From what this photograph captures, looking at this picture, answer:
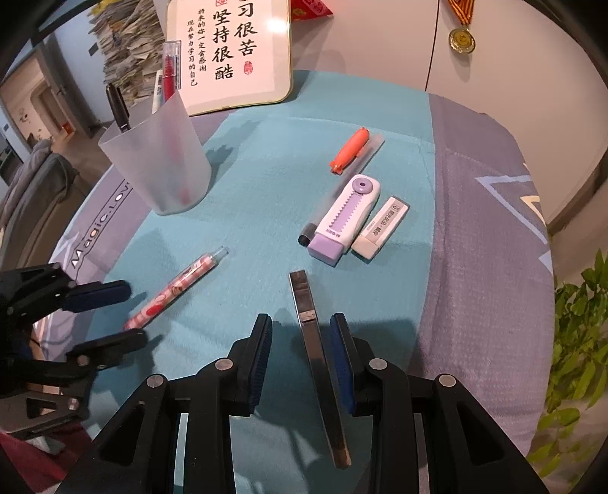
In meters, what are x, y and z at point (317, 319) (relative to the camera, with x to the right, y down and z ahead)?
(0.009, 0.035, 0.136)

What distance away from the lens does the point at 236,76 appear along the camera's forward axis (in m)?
0.235

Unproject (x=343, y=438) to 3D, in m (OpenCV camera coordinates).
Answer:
(0.023, 0.098, 0.100)

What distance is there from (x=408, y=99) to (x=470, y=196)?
0.628 feet

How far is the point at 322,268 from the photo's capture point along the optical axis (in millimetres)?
154

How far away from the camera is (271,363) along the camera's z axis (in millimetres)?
128

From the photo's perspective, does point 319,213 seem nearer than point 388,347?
No

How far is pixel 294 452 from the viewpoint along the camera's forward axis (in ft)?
0.332

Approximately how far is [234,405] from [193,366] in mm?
84

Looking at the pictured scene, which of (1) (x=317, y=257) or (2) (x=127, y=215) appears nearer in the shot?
(1) (x=317, y=257)

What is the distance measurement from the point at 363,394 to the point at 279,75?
0.330m

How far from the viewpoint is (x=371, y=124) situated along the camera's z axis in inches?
8.75

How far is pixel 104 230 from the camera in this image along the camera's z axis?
0.632 feet

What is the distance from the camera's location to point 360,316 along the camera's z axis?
0.137 metres

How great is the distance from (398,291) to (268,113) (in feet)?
0.831

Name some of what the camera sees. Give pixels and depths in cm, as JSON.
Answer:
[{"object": "dark metal bar", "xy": [317, 349], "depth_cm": 12.7}]

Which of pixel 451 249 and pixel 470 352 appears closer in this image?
pixel 470 352

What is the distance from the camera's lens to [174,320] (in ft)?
0.471
